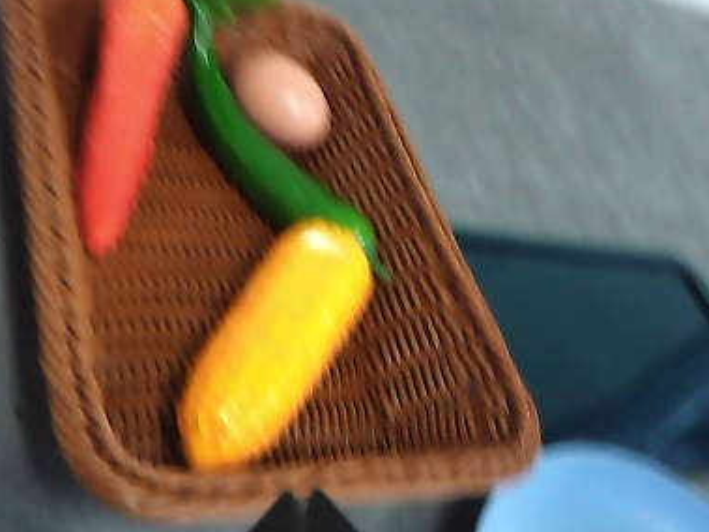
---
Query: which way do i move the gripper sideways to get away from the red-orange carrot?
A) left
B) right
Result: B
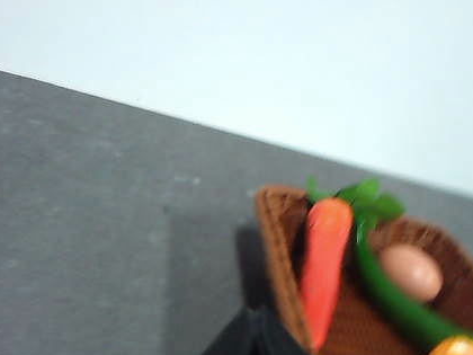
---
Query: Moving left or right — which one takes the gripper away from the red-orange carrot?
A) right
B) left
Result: B
